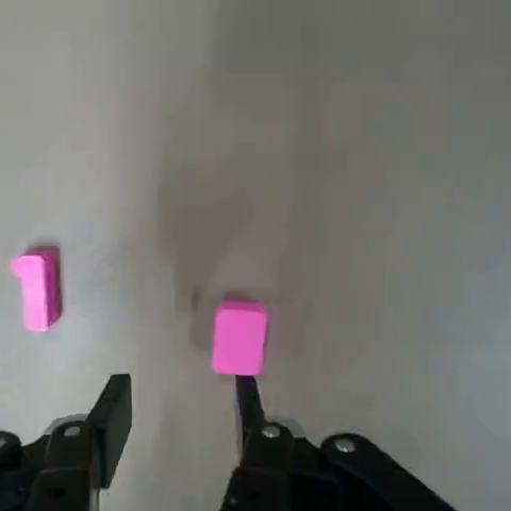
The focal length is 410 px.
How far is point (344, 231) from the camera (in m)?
0.187
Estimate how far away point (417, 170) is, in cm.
17.9
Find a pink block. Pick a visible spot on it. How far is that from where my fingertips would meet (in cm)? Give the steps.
Where the fingertips would meet: at (184, 395), depth: about 15.6 cm
Pink block: at (241, 338), depth: about 19.1 cm
Forward = object depth - fingertip depth = 19.1 - 15.6 = 3.5 cm
Right of the fingertips: about 2.4 cm
Down from the fingertips: about -1.5 cm
Straight-line distance = sqrt(forward^2 + right^2 + down^2) = sqrt(3.5^2 + 2.4^2 + (-1.5)^2) = 4.5 cm
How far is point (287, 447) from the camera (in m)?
0.100
